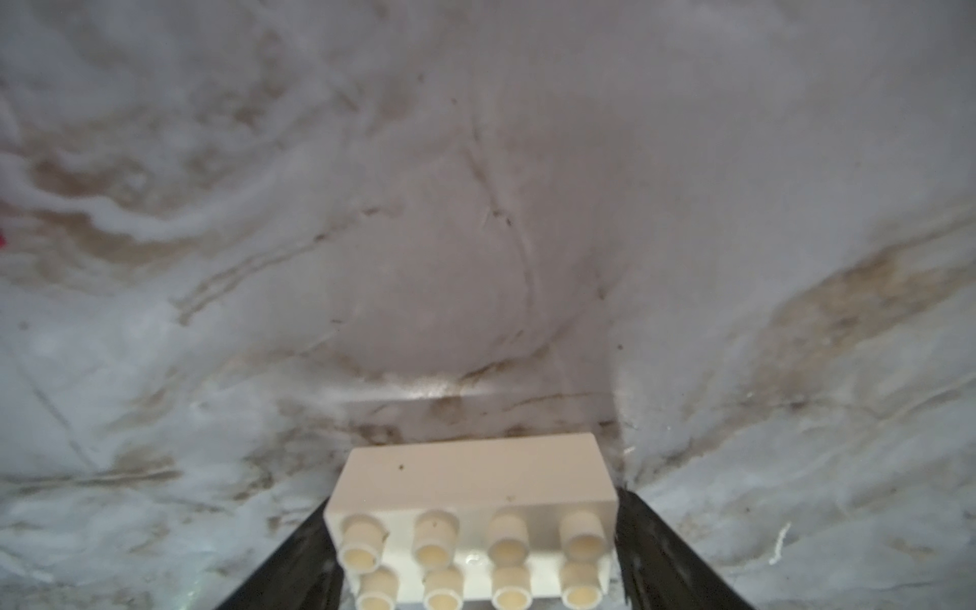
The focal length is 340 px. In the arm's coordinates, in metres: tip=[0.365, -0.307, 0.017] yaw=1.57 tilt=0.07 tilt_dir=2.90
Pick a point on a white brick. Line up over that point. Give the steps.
White brick: pixel (475, 475)
Going straight down, the gripper lands at: (482, 511)
Error right in the image ~ -0.002 m
Error up in the image ~ 0.021 m
Image right, in the arm's axes = (cos(yaw), sin(yaw)) = (cos(1.57), sin(1.57)) = (0.001, 1.000)
Image up, in the arm's axes = (-sin(yaw), cos(yaw)) = (-1.000, 0.001)
Move = error right * image right + error up * image up = -0.002 * (0.001, 1.000) + 0.021 * (-1.000, 0.001) = (-0.021, -0.002) m
New position = tip + move = (0.365, -0.307) + (-0.021, -0.002) = (0.344, -0.309) m
Length of the move = sqrt((-0.021)**2 + (-0.002)**2) = 0.021 m
Lined up to begin with (within 0.02 m)? 0.021 >= 0.02, so no
